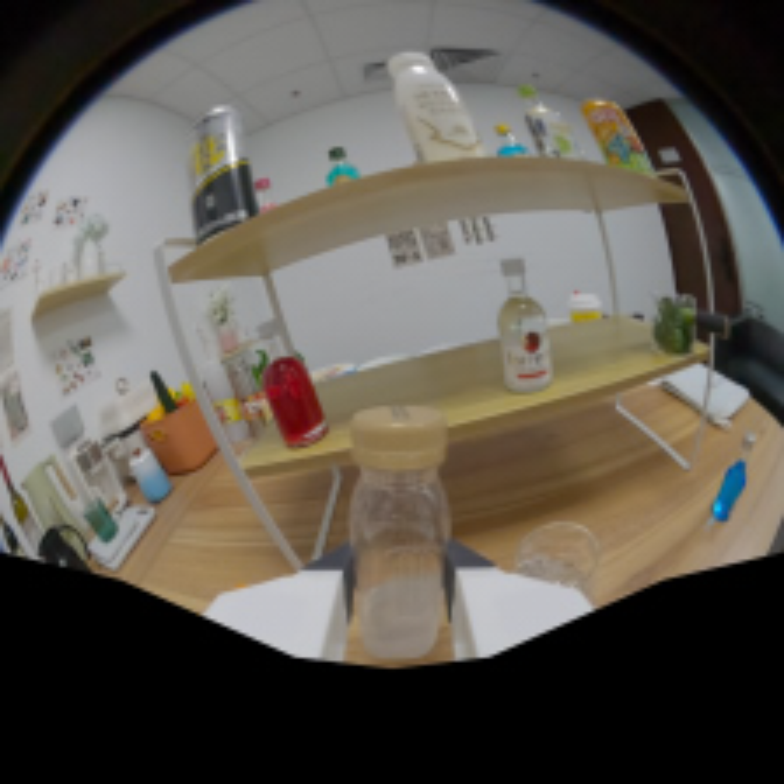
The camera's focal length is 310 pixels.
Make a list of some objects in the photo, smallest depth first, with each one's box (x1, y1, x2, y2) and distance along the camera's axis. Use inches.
clear liquor bottle: [497, 259, 553, 392], 7.7 in
clear glass cup: [514, 522, 598, 598], 7.7 in
red bottle: [262, 340, 329, 448], 8.5 in
wooden two-tier shelf: [158, 158, 710, 567], 9.2 in
blue bottle: [326, 147, 360, 186], 9.7 in
blue bottle: [130, 448, 172, 504], 18.7 in
orange basket: [140, 402, 217, 476], 22.6 in
white bottle: [200, 360, 252, 444], 26.0 in

